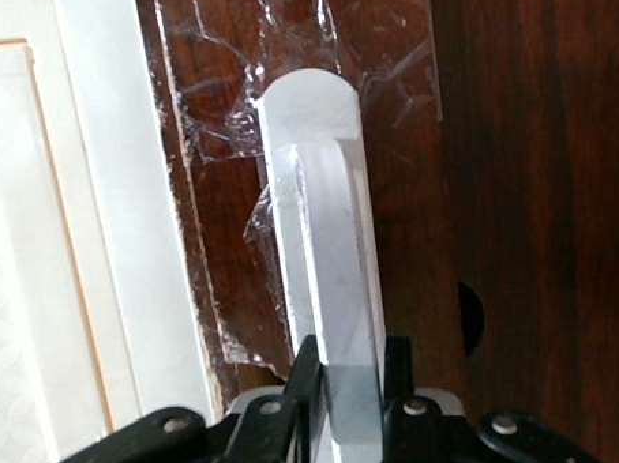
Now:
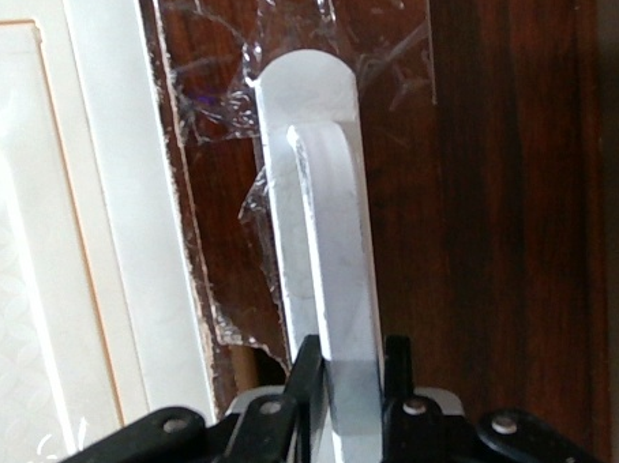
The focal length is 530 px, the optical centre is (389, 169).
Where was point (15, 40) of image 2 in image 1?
[5, 61]
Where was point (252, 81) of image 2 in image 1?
[255, 101]
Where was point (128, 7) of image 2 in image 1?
[128, 22]
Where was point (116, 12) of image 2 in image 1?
[115, 29]
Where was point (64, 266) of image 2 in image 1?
[60, 309]
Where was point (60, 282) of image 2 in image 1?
[55, 327]
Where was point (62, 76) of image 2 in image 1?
[56, 100]
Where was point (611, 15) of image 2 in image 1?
out of view
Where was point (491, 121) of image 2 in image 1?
[536, 143]
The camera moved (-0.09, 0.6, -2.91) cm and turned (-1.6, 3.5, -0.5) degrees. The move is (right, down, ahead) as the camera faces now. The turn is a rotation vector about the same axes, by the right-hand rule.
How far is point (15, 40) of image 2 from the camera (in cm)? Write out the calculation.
Match in image 1: (5, 61)
Lens distortion: small
With the camera's turn undone = (5, 61) rotated by (1.6, -3.5, 0.5) degrees = (-48, 36)
Shift in x = -48 - 15 = -63 px
Pixels from centre = -48 - 389 = -437 px
Depth = (focal length * move right - pixels from centre * move ahead) / shift = (530 * (-0.09) - (-437) * (-2.91)) / (-63) = (-47.7 - 1271.67) / (-63) = -1319.37 / (-63) = 20.9 cm
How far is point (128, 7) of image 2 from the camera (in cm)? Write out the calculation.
Match in image 1: (128, 22)
Lens distortion: small
With the camera's turn undone = (128, 22) rotated by (1.6, -3.5, 0.5) degrees = (85, -2)
Shift in x = 85 - 128 = -43 px
Pixels from centre = 85 - 389 = -304 px
Depth = (focal length * move right - pixels from centre * move ahead) / shift = (530 * (-0.09) - (-304) * (-2.91)) / (-43) = (-47.7 - 884.64) / (-43) = -932.34 / (-43) = 21.7 cm
